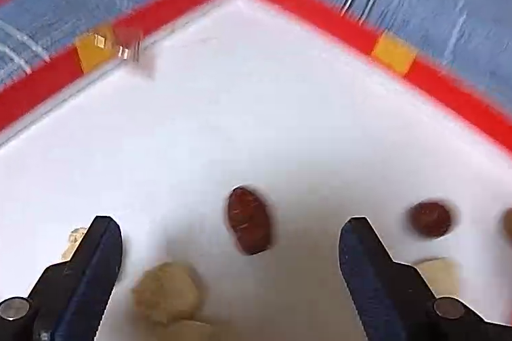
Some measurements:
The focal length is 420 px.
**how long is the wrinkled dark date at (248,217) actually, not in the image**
2.8 centimeters

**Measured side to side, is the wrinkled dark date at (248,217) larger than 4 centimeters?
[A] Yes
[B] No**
B

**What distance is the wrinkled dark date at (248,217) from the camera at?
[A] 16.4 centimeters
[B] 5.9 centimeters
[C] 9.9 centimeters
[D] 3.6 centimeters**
A

